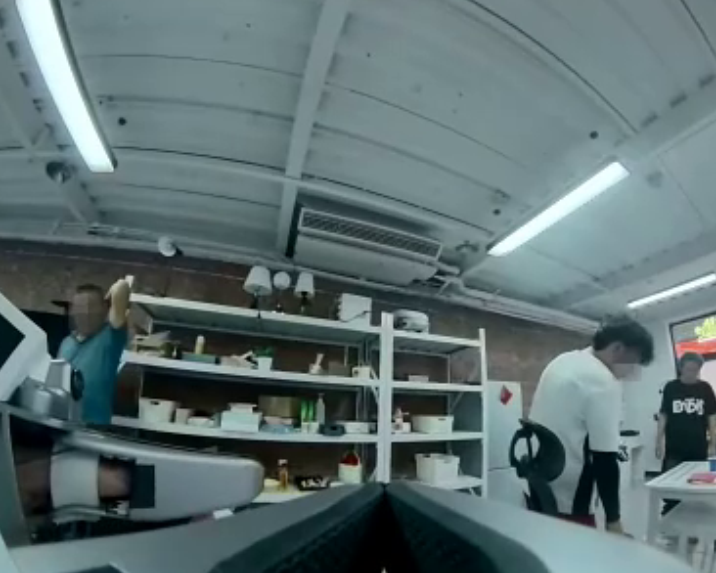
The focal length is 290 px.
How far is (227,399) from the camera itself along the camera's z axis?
2.339 m

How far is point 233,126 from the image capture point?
188.6 cm

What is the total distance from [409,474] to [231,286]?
2463 mm

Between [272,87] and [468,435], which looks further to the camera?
[468,435]

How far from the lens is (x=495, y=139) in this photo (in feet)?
5.933

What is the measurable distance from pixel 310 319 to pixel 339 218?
0.833 metres

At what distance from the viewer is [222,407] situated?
90.57 inches

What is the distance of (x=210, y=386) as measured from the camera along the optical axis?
92.31 inches

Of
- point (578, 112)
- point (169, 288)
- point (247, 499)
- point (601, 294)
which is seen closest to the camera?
point (247, 499)

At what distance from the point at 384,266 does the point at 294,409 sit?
1551mm

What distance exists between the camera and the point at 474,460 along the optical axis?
2249 mm

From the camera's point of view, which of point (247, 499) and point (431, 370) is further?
point (431, 370)

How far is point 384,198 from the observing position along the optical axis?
2.472 metres

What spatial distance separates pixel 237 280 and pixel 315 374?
133.4 cm

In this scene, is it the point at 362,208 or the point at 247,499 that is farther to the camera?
the point at 362,208

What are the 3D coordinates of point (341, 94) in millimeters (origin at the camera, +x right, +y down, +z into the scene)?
(-113, -1150, 1672)

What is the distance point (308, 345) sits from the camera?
2733 mm

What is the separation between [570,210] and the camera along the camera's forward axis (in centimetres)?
175.6

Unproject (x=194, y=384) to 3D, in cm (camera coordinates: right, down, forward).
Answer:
(-143.5, 79.9, 231.4)

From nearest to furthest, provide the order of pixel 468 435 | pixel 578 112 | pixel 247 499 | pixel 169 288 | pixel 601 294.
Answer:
pixel 247 499, pixel 578 112, pixel 468 435, pixel 169 288, pixel 601 294

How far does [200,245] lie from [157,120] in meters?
1.207

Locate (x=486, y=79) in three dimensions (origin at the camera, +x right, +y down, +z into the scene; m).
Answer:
(0.681, -1.196, 1.450)

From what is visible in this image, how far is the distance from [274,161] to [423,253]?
1455mm
